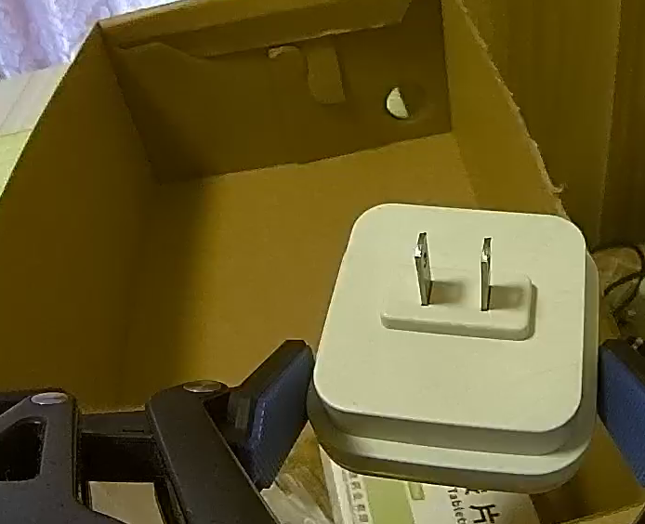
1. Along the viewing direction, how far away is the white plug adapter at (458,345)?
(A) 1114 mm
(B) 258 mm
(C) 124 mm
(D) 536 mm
C
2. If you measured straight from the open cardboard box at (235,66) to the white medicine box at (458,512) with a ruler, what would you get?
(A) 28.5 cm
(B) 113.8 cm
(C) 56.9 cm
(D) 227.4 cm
A
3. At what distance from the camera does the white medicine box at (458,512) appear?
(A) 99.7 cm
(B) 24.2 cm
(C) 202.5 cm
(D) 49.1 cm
B
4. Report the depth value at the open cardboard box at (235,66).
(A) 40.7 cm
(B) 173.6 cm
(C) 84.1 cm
A
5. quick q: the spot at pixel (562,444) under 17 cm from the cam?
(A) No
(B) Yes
B
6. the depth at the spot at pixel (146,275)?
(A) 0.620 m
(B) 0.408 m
B
